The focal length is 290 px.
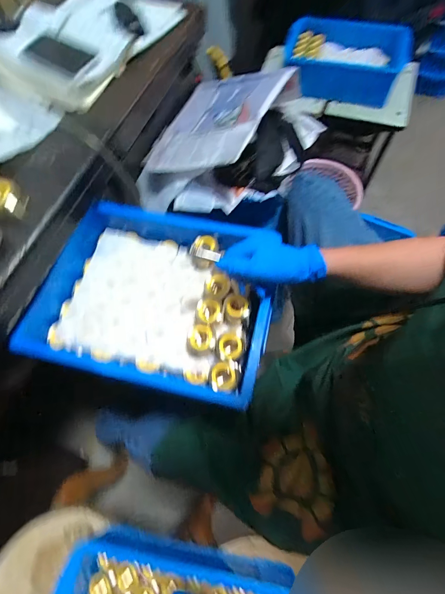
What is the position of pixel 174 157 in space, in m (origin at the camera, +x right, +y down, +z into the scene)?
(-0.106, -0.310, 0.649)

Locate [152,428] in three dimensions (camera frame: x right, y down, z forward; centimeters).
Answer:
(-12.7, 23.9, 53.3)

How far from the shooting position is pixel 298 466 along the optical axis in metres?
0.41

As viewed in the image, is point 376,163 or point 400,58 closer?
point 400,58

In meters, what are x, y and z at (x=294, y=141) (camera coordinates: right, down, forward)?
(0.173, -0.374, 0.703)

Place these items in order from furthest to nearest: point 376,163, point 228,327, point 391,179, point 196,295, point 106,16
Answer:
1. point 391,179
2. point 376,163
3. point 106,16
4. point 196,295
5. point 228,327

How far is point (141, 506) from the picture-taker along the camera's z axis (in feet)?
2.88

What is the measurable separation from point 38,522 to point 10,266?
1.541 ft

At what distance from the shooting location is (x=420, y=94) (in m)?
1.35

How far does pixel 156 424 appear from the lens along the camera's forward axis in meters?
0.54

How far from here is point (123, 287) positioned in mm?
493

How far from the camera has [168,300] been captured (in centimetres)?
48.1

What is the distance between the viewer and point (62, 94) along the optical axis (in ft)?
1.59

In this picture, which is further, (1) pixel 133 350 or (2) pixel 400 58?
(2) pixel 400 58

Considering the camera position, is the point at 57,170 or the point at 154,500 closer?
the point at 57,170

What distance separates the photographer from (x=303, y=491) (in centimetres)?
39.4

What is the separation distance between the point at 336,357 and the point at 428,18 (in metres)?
1.18

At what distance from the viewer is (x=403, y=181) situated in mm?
1385

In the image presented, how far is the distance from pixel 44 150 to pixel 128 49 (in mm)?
248

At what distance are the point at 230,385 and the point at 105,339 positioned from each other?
8.12 inches

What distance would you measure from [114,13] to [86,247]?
1.484 feet

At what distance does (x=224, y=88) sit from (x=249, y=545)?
0.97 m

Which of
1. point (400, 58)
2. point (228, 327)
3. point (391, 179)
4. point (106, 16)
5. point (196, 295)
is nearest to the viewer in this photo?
point (228, 327)
